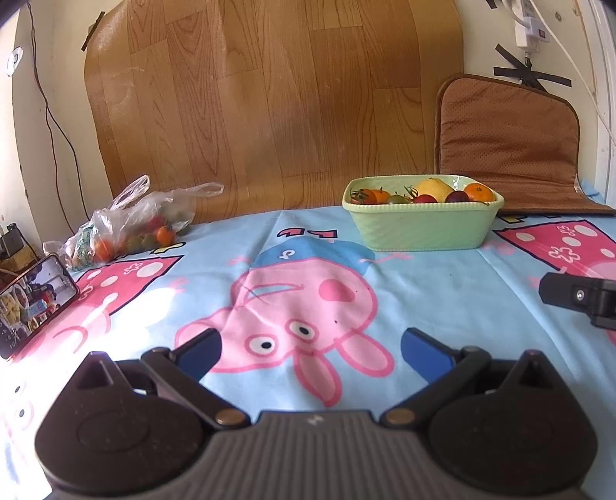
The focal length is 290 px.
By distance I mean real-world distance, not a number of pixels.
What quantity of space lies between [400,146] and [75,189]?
74.6 centimetres

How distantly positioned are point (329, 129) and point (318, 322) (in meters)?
0.372

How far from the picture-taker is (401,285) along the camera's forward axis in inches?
8.98

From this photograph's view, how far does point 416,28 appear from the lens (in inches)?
12.94

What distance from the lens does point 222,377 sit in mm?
163

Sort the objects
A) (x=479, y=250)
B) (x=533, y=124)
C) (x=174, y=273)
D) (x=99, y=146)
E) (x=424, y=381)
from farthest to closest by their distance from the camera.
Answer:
1. (x=99, y=146)
2. (x=533, y=124)
3. (x=174, y=273)
4. (x=479, y=250)
5. (x=424, y=381)

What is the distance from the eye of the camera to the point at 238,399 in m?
0.147

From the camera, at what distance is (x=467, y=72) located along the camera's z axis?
1.235ft

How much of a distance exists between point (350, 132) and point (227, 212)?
0.867 ft

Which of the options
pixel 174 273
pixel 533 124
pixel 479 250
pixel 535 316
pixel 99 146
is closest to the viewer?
pixel 535 316

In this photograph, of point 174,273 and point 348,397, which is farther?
point 174,273

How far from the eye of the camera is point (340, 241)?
1.063ft

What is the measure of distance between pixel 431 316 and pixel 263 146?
41.4cm

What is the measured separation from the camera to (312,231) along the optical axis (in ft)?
1.193

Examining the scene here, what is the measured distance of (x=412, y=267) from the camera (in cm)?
25.0

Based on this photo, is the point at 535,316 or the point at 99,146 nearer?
the point at 535,316

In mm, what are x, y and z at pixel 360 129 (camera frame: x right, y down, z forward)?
(79, -233, 451)

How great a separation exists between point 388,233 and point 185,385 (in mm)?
235

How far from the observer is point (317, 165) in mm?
489

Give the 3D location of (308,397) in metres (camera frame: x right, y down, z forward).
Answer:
(-0.003, 0.071, 0.142)

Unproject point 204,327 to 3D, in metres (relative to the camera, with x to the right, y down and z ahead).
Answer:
(-0.086, 0.049, 0.208)

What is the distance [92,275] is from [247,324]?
0.320 metres

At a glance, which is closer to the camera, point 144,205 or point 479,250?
point 479,250
